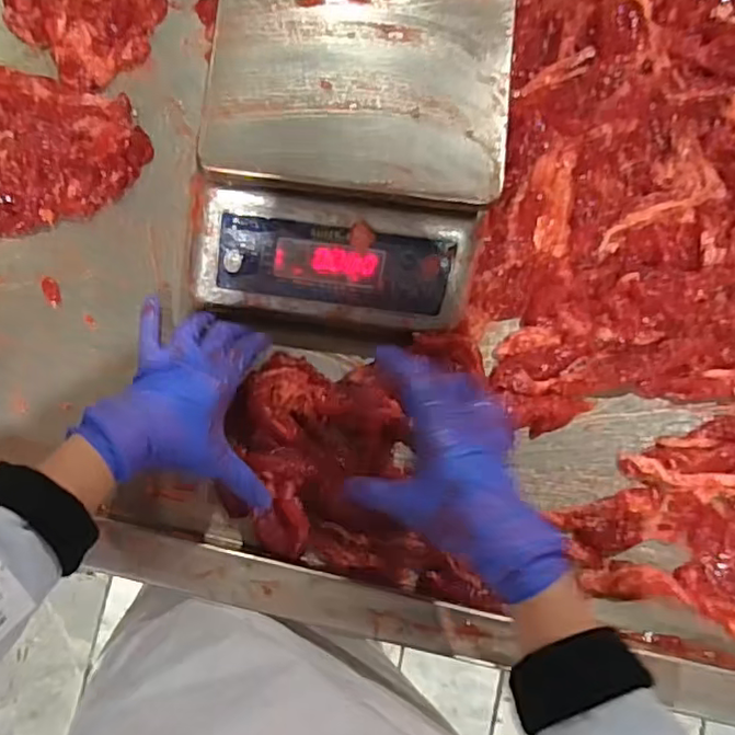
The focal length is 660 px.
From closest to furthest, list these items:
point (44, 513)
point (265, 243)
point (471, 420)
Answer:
point (44, 513) → point (471, 420) → point (265, 243)

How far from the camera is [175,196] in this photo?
592mm

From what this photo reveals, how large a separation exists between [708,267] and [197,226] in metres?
0.424

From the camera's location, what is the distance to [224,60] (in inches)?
20.24

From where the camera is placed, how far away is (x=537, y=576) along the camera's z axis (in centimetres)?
39.8

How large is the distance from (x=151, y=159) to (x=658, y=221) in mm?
439

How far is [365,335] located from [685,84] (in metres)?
0.336

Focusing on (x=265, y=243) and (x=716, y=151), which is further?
(x=716, y=151)

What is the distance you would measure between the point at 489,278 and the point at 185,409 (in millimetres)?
303

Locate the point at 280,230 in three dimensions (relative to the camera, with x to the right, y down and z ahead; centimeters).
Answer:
(-7.1, -10.4, 52.5)

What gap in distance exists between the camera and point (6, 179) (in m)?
0.542

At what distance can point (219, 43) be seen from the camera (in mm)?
521

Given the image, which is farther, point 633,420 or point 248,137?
point 633,420

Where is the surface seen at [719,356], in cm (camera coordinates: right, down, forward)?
(28.8, -0.4, 62.6)

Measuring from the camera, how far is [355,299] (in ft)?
1.829

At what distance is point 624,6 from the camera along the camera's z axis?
639mm

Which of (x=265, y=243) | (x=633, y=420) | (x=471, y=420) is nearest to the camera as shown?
(x=471, y=420)

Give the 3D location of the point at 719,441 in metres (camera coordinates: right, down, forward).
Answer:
(0.283, 0.066, 0.605)

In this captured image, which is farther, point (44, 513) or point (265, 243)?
point (265, 243)

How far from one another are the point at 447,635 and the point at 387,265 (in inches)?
11.32

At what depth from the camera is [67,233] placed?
56.2 centimetres

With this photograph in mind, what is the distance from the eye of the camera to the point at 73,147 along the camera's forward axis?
558 mm

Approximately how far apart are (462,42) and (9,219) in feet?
1.280
